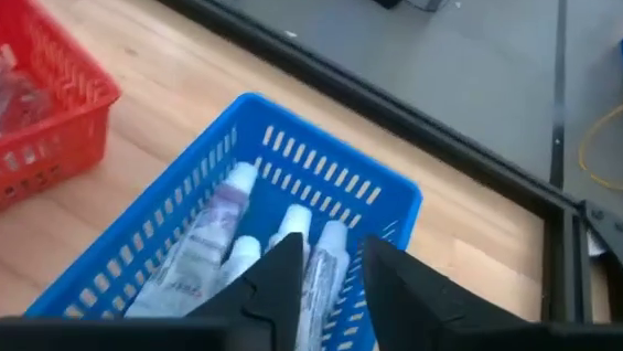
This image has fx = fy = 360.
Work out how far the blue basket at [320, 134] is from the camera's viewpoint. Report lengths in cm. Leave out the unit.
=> 19.8
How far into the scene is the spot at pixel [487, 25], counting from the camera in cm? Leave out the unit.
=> 241.7
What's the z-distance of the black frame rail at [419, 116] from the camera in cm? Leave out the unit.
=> 30.4
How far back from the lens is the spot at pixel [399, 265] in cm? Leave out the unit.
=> 8.1
